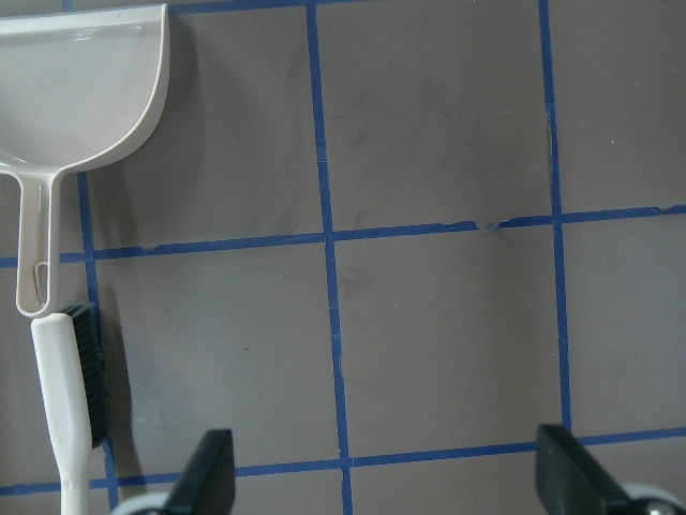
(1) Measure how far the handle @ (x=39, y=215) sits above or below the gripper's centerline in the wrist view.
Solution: A correction of 70 mm up.
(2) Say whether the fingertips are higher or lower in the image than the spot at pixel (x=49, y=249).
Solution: The fingertips are lower in the image.
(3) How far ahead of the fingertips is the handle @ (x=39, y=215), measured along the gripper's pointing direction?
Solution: Around 297 mm forward.
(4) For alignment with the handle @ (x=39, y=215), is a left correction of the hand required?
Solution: Yes.
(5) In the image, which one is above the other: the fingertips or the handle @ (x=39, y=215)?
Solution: In the image, the handle @ (x=39, y=215) is above the fingertips.
